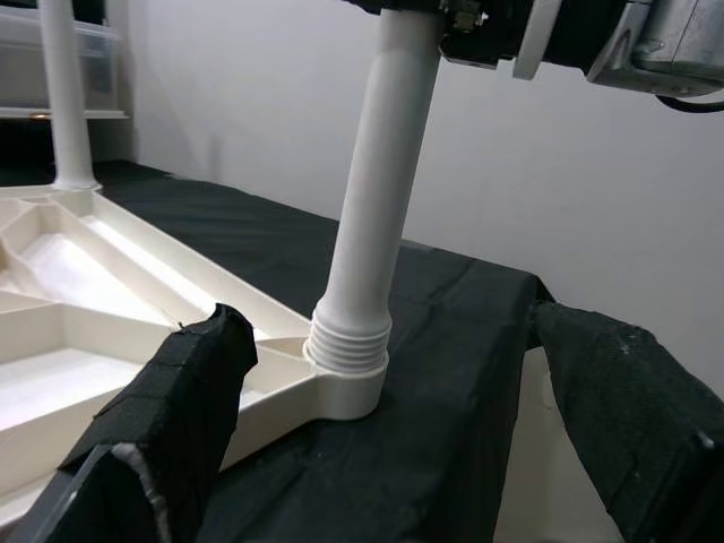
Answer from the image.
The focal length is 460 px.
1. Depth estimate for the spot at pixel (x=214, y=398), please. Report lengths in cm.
That's 8.1 cm.
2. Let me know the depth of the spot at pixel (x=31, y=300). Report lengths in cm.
Somewhere near 29.5 cm.
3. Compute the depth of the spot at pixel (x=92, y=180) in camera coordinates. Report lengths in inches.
It's about 22.0 in away.
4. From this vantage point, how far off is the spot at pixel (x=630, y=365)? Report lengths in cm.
It's 7.2 cm away.
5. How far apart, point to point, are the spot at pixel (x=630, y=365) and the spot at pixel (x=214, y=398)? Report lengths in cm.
Somewhere around 6.9 cm.
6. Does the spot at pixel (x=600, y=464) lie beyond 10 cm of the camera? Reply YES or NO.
NO.
